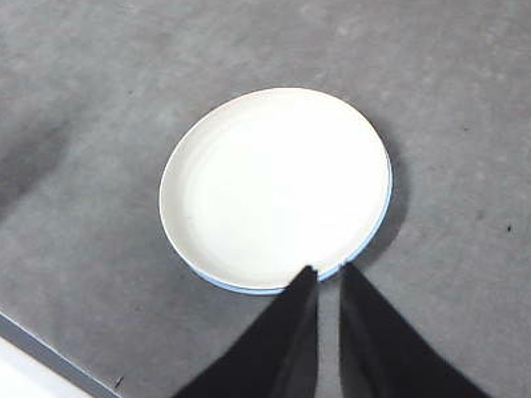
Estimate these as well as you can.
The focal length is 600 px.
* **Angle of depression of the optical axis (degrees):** 54
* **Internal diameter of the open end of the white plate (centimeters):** 20
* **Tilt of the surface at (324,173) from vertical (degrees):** 86
